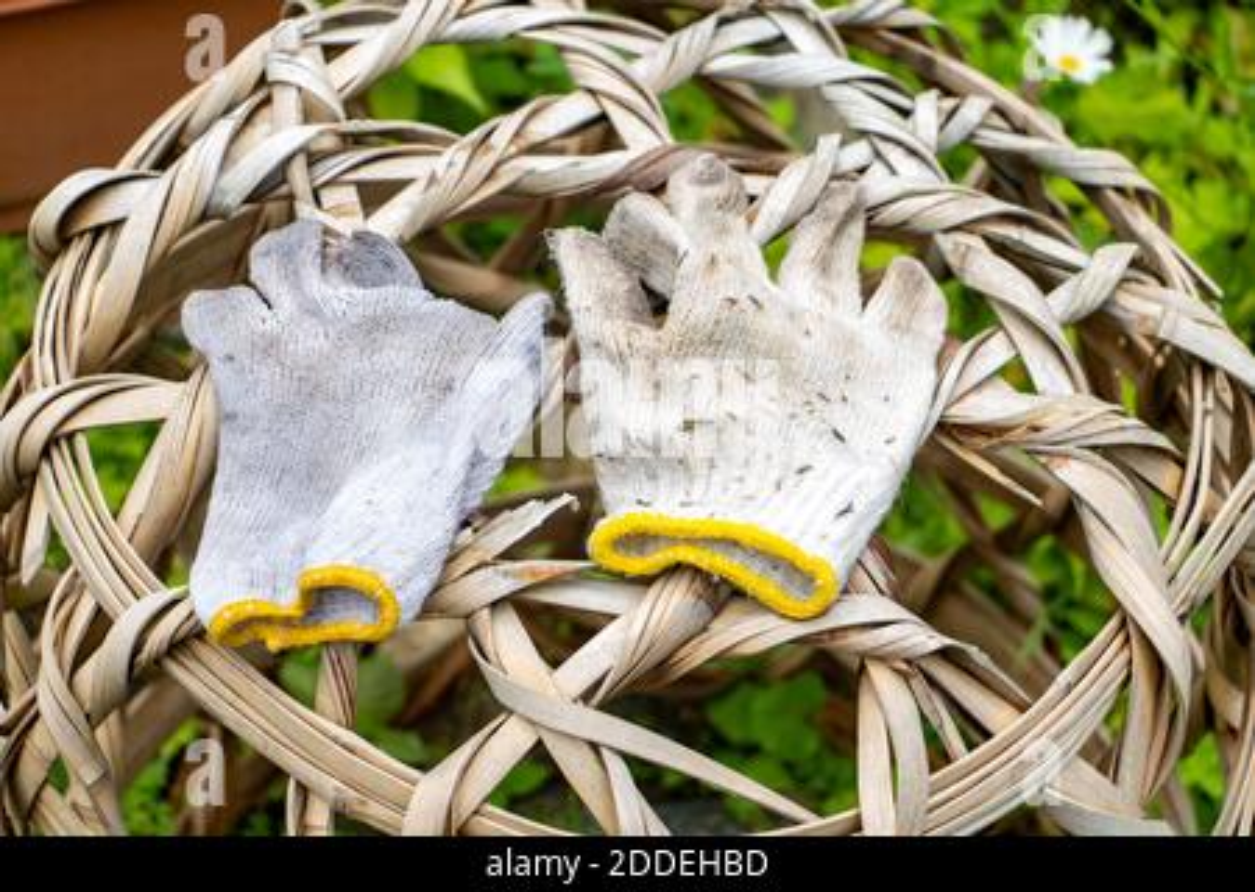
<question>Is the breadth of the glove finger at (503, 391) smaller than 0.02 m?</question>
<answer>No</answer>
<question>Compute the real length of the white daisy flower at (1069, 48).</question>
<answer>0.05 m</answer>
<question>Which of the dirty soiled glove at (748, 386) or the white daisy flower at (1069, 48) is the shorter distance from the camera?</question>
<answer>The dirty soiled glove</answer>
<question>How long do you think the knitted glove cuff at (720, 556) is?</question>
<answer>0.10 m</answer>
